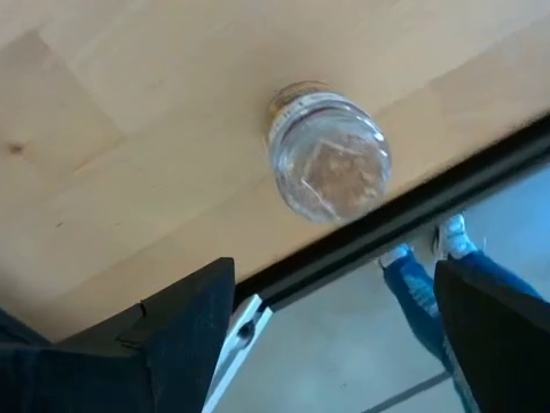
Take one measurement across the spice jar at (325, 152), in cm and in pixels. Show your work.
Real span ≈ 3.8 cm
Edge pixels: (269, 152), (389, 152)
Apparent span = 389 - 269 = 120 px
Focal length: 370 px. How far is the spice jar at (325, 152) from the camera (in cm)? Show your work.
Depth = focal length * real span / apparent span = 370 * 3.8 / 120 = 11.7 cm
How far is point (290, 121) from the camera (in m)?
0.124
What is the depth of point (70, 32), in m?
0.132
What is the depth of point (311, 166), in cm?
11.5
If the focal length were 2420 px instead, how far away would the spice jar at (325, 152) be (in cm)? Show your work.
Depth = focal length * real span / apparent span = 2420 * 3.8 / 120 = 76.6 cm
